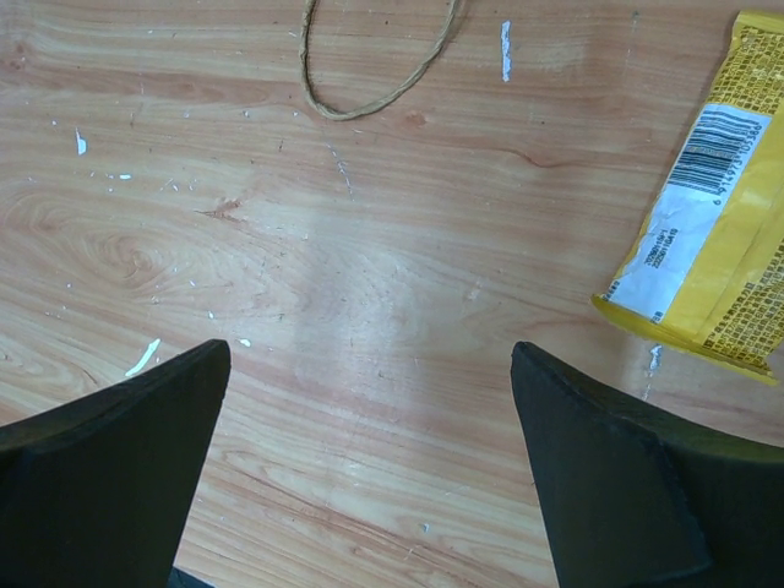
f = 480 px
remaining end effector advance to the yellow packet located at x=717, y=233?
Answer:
About 3.8 centimetres
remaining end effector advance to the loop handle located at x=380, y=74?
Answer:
About 14.2 centimetres
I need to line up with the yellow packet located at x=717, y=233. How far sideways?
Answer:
11.9 centimetres right
